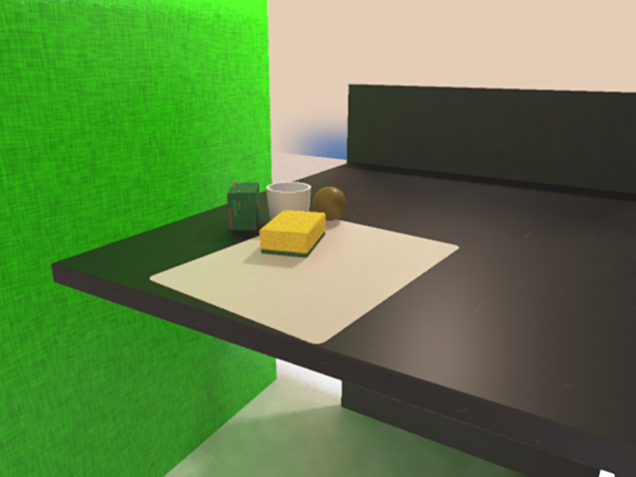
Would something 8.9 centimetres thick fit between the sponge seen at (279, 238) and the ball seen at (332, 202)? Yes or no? No
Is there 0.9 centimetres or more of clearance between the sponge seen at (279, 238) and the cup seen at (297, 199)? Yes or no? Yes
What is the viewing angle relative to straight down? About 71°
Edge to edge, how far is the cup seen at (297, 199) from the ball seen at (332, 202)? About 0.7 centimetres
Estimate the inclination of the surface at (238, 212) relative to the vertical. About 0°
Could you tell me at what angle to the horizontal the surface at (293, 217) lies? About 0°
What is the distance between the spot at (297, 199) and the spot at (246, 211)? About 8.2 centimetres
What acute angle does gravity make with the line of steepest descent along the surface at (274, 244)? About 2°
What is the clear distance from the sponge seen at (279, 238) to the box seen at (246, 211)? About 4.3 centimetres
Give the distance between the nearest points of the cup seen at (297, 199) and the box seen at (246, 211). About 1.4 centimetres
